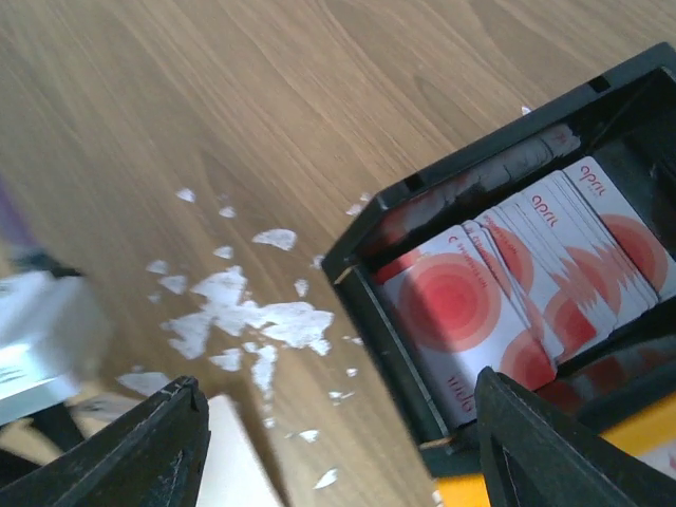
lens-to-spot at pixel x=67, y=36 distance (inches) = 13.1
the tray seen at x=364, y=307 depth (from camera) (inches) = 8.1
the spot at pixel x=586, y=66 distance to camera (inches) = 10.2
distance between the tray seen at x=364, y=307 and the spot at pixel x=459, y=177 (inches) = 3.0
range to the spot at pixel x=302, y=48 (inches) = 11.6
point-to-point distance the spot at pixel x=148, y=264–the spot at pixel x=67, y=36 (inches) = 8.5
